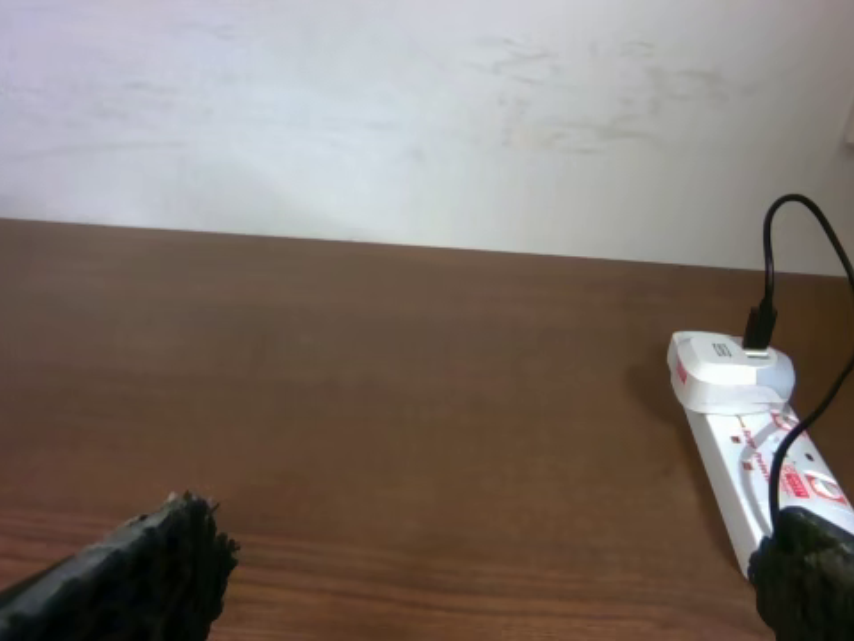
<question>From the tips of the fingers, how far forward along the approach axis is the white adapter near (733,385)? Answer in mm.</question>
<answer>229 millimeters.</answer>
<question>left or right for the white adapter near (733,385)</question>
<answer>Right.</answer>
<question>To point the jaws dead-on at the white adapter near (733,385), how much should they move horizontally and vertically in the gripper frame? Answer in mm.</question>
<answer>142 millimeters to the right and 110 millimeters down.</answer>
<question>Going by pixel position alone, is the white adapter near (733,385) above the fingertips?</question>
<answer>Yes.</answer>
